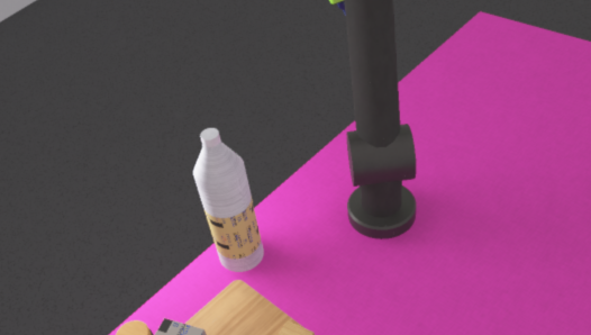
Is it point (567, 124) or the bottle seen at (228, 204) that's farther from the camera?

point (567, 124)

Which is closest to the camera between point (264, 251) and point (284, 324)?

point (284, 324)

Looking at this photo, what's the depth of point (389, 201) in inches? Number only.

47.2

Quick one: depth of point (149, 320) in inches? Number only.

45.2

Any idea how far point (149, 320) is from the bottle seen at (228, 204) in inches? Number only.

10.9

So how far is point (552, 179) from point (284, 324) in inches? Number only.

24.6

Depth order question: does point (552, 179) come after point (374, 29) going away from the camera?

yes

